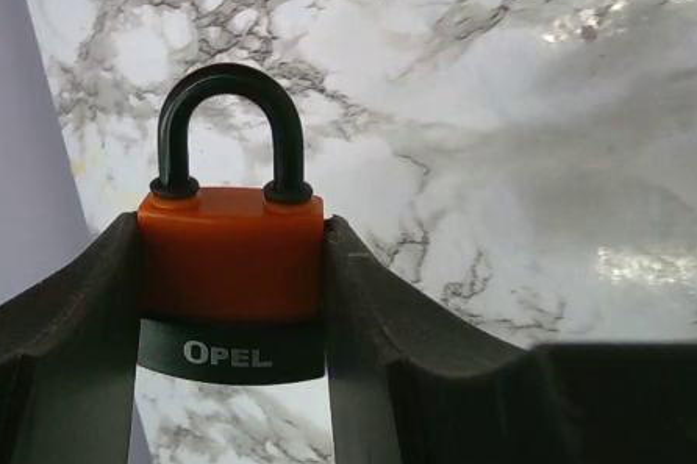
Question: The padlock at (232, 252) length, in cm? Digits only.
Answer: 7.0

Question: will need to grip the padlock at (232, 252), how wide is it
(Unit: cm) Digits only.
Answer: 3.9

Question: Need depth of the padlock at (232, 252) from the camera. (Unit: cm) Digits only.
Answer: 13.2

